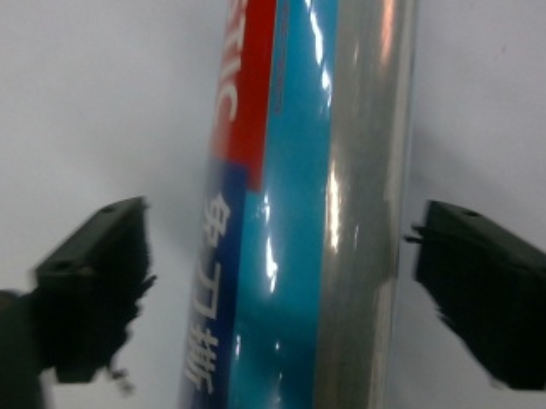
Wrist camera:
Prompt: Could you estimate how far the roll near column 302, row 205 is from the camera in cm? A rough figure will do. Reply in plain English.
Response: 9 cm from the camera.

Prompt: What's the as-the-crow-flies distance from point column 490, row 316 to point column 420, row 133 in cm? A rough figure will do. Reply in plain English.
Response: I get 9 cm.

